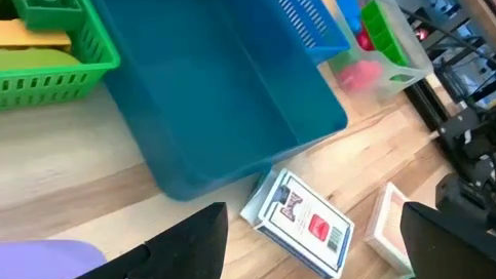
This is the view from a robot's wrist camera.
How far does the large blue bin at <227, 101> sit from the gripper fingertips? 0.259 m
